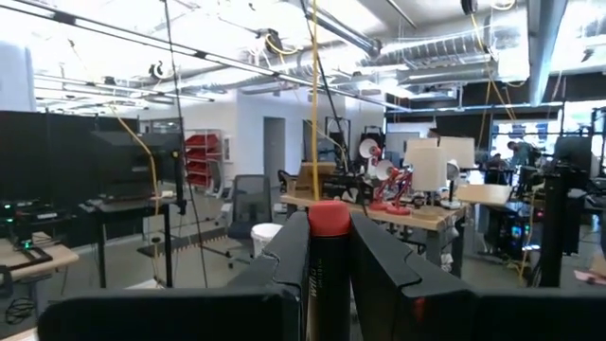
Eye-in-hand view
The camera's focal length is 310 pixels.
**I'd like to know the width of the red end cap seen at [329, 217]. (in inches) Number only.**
0.5

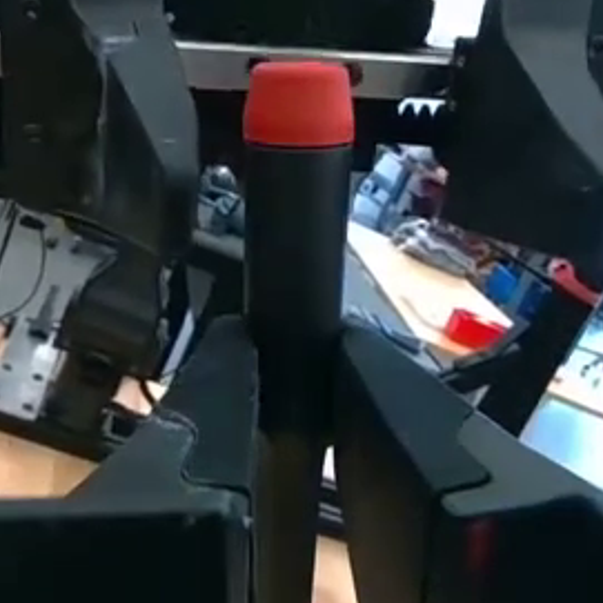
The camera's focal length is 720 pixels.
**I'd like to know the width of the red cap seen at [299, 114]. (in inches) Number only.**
0.5

